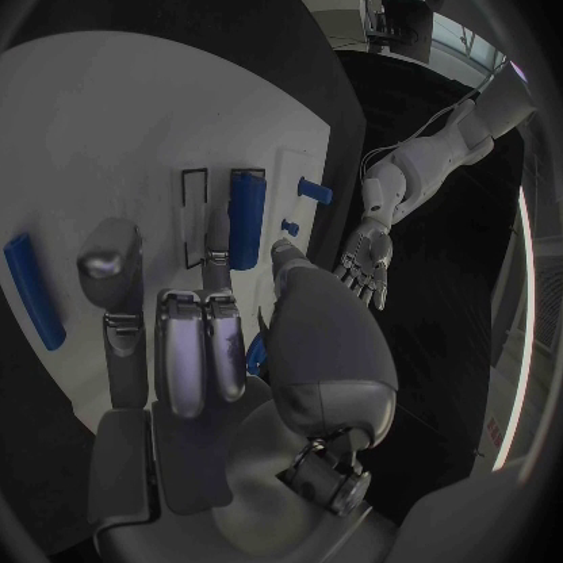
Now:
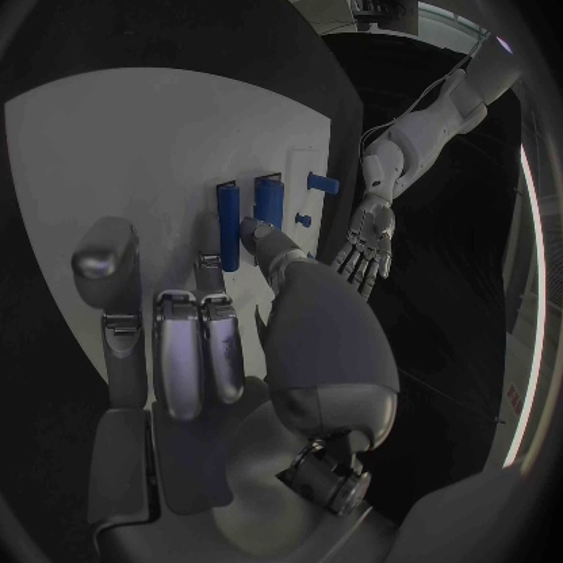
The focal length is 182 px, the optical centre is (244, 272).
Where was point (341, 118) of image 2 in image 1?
[341, 132]
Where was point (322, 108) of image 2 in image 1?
[322, 113]
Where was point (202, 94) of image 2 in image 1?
[181, 66]
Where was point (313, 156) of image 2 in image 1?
[306, 160]
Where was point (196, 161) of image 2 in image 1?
[165, 142]
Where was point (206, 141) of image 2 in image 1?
[179, 120]
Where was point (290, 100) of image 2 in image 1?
[287, 95]
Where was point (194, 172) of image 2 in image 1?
[160, 154]
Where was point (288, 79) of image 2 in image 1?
[288, 72]
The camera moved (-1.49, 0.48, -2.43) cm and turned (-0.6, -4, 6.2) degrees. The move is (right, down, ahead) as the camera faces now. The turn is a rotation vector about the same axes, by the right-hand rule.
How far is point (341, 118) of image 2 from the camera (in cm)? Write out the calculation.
Match in image 1: (341, 132)
Lens distortion: too large to triangulate
Estimated depth: about 34.5 cm
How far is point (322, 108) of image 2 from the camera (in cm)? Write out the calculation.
Match in image 1: (322, 113)
Lens distortion: too large to triangulate
Estimated depth: about 26.2 cm
